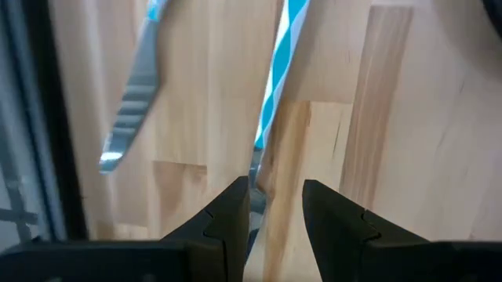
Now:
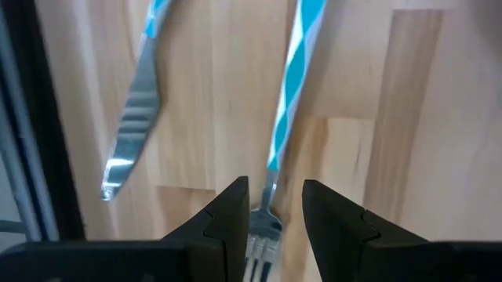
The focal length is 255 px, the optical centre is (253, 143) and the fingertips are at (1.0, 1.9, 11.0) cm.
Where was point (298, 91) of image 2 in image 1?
[283, 76]
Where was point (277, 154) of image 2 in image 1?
[264, 133]
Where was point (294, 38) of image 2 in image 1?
[281, 28]
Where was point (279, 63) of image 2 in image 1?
[268, 51]
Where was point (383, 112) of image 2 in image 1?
[359, 98]
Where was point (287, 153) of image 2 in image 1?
[273, 132]
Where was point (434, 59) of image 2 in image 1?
[405, 52]
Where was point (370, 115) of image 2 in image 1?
[348, 100]
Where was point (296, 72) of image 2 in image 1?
[282, 59]
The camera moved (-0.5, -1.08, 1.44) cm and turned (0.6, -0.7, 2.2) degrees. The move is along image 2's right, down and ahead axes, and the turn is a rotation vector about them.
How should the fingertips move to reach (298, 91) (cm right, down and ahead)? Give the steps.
In image 1: (283, 76)
Lens distortion: small
Without the rotation = (283, 76) rotated by (-0.6, 0.7, -2.2) degrees = (284, 78)
Disparity in x = 284 - 298 = -14 px
Pixels from centre = 284 - 253 = 31 px
Depth = (focal length * move right - pixels from centre * move ahead) / disparity = (255 * (-0.5) - 31 * 1.44) / (-14) = (-127.5 - 44.64) / (-14) = -172.14 / (-14) = 12.3 cm
Right of the camera = (x - centre x) * depth / focal length = (298 - 253) * 12.3 / 255 = 2.2 cm
Down from the camera = (y - centre y) * depth / focal length = (91 - 143) * 12.3 / 255 = -2.5 cm
Offset = (right, down, depth) - fingertips = (2.2, -2.5, 12.3) - (1.0, 1.9, 11.0) = (1.2, -4.4, 1.3) cm
If I closed now, would that point be between the fingertips? no
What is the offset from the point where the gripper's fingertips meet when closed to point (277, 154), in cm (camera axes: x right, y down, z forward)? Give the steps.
In image 1: (264, 133)
Lens distortion: small
Without the rotation = (264, 133) rotated by (-0.6, 0.7, -2.2) degrees = (267, 135)
Disparity in y = 135 - 154 = -19 px
Pixels from centre = 135 - 143 = -8 px
Depth = (focal length * move down - pixels from centre * move ahead) / disparity = (255 * (-1.08) - (-8) * 1.44) / (-19) = (-275.4 - (-11.52)) / (-19) = -263.88 / (-19) = 13.9 cm
Right of the camera = (x - centre x) * depth / focal length = (277 - 253) * 13.9 / 255 = 1.3 cm
Down from the camera = (y - centre y) * depth / focal length = (154 - 143) * 13.9 / 255 = 0.6 cm
Offset = (right, down, depth) - fingertips = (1.3, 0.6, 13.9) - (1.0, 1.9, 11.0) = (0.3, -1.3, 2.9) cm
If I closed now, would that point be between the fingertips? no
